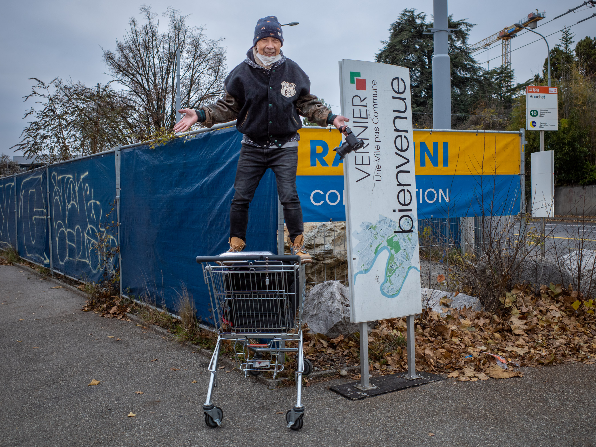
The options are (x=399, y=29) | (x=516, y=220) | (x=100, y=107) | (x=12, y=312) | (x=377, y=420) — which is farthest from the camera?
(x=399, y=29)

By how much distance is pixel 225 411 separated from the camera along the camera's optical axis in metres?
3.38

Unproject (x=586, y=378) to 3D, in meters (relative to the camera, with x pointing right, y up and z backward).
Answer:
(2.32, -1.25, -3.76)

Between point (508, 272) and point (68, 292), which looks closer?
point (508, 272)

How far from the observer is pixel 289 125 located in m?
3.77

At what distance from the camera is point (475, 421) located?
10.1 ft

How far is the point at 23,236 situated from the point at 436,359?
11494 millimetres

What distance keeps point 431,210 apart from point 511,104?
34104 mm

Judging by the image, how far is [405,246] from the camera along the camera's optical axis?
397 cm

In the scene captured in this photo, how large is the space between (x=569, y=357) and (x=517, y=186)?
3.28 m

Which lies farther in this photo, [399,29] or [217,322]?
[399,29]

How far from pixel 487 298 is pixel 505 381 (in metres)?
1.75

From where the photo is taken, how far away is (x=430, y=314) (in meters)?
5.12

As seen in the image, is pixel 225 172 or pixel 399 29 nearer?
pixel 225 172

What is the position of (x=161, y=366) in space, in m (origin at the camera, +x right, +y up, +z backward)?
(-1.25, -1.32, -4.40)

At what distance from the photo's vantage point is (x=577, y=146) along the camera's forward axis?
27609mm

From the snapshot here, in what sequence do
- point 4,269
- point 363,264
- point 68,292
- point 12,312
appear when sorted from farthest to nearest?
point 4,269
point 68,292
point 12,312
point 363,264

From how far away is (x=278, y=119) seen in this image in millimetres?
3736

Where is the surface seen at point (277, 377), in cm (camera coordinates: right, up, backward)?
(-17, -128, -397)

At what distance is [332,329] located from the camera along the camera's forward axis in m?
4.56

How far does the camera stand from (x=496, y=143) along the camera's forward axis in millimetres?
6758

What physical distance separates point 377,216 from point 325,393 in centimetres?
144

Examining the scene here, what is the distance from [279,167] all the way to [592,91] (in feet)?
100
